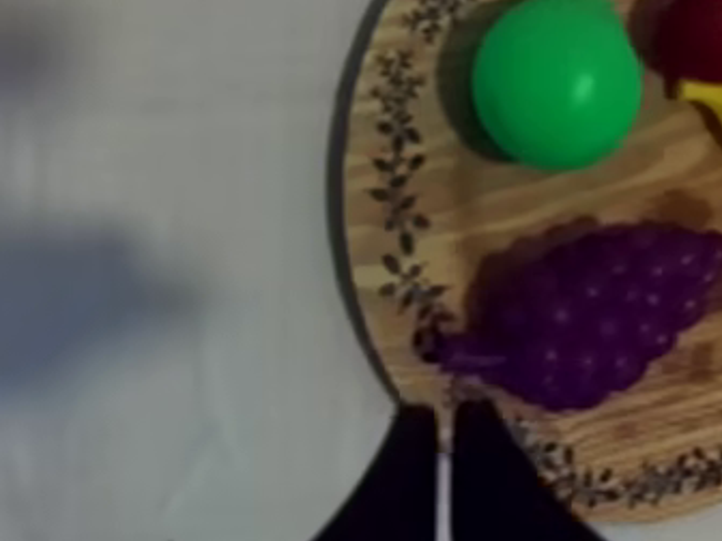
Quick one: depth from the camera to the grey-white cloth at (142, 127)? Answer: Maybe 12.8 in.
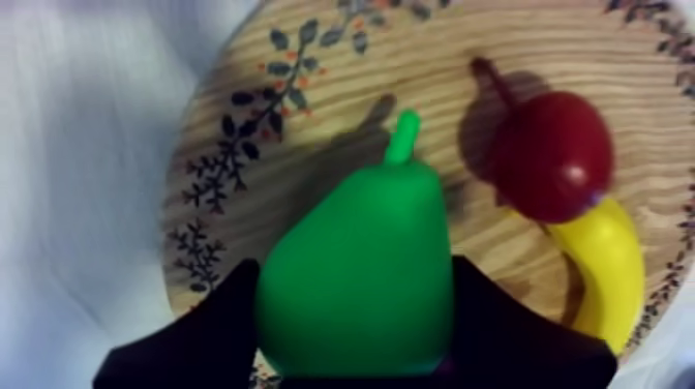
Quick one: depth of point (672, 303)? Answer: Maybe 9.2 in.
